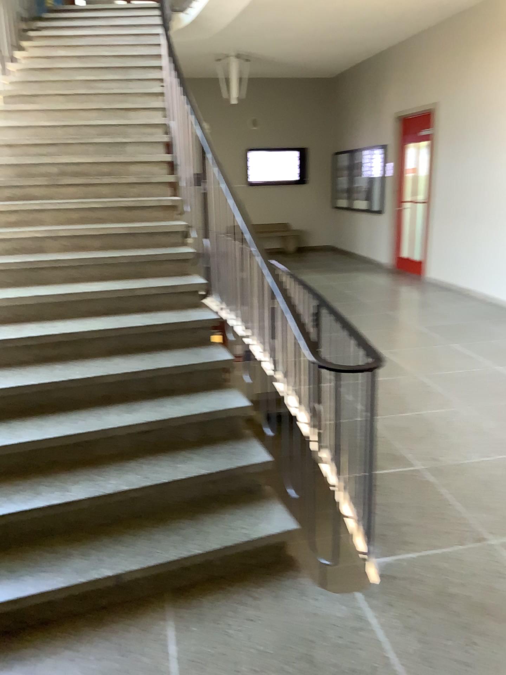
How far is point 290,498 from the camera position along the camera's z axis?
2498 millimetres

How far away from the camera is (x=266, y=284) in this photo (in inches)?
102

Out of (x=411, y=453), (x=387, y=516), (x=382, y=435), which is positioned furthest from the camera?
(x=382, y=435)

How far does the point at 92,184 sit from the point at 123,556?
2985 mm

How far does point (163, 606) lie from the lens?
6.93ft

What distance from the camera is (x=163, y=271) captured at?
3.62m

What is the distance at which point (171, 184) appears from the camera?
13.8ft

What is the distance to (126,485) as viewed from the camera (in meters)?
2.39

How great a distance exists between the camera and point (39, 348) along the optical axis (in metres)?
3.01

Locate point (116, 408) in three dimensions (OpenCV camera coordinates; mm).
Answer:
(-679, 392, 2809)

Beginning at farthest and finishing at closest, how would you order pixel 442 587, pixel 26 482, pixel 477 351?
pixel 477 351, pixel 26 482, pixel 442 587

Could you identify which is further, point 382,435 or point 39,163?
point 39,163

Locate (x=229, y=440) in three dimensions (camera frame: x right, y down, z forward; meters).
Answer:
(-0.11, 0.54, 2.74)

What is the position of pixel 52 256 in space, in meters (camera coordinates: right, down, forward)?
(-1.30, -0.49, 3.68)

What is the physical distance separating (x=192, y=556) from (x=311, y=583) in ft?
1.55

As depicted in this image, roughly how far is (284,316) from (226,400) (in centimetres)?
65

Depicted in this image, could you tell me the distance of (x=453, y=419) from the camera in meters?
3.60

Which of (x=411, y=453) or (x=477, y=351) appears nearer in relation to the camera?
(x=411, y=453)

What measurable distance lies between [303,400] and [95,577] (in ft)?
3.36

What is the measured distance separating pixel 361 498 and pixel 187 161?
101 inches

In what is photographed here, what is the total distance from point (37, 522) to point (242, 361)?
4.24ft

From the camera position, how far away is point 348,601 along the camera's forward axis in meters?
2.11

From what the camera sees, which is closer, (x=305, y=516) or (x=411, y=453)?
(x=305, y=516)
